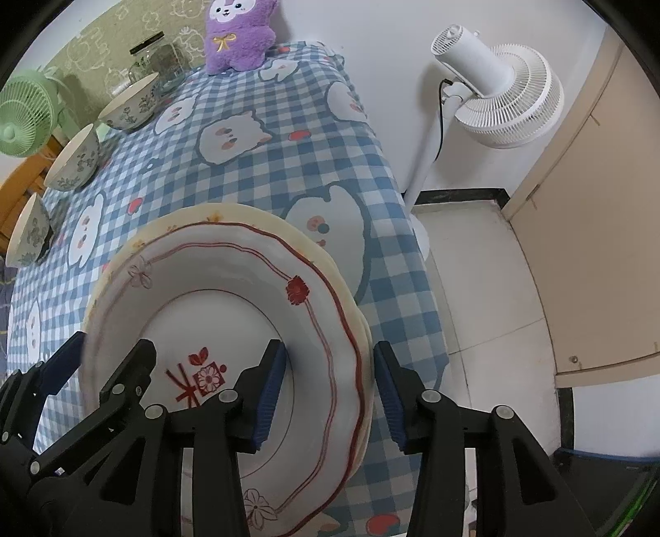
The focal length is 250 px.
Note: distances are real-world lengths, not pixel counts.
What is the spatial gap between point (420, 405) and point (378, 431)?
0.08 m

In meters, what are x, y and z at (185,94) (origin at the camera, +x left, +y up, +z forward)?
(0.249, 0.328, 0.298)

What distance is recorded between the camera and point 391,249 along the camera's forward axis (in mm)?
175

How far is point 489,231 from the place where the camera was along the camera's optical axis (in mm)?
997

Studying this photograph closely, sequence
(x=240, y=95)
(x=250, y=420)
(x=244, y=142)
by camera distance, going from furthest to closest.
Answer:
1. (x=240, y=95)
2. (x=244, y=142)
3. (x=250, y=420)

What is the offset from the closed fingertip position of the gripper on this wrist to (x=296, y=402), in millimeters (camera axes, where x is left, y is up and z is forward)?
(16, -22, -15)

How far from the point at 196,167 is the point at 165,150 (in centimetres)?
8.4

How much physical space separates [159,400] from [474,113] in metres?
0.63

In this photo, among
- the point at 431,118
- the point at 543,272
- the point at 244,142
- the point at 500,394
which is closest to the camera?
the point at 244,142

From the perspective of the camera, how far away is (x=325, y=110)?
0.778 ft

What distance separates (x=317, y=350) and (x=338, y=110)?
0.836 feet

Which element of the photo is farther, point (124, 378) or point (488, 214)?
point (488, 214)

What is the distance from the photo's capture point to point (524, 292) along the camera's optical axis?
0.89m

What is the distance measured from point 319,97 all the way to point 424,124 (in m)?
0.54

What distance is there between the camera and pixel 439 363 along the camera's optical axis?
14.7 cm

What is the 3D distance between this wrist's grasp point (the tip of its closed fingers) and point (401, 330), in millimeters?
53

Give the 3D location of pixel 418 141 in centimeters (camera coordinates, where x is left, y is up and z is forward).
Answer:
(-29.2, 45.5, 69.0)

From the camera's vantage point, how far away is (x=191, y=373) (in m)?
0.12

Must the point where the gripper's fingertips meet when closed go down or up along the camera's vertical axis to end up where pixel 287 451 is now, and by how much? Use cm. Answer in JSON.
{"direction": "down", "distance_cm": 4.5}

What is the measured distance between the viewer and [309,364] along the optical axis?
4.43 inches

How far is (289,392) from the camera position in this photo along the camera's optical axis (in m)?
0.12

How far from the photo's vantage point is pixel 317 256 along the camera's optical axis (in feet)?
0.38

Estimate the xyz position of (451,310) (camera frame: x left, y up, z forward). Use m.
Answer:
(-0.472, -0.105, 0.895)

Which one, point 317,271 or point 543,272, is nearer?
point 317,271

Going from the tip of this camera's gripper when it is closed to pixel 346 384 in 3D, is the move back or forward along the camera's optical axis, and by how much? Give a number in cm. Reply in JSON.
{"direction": "back", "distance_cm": 3.0}

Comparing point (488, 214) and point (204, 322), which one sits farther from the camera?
point (488, 214)

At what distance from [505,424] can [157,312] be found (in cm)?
17.8
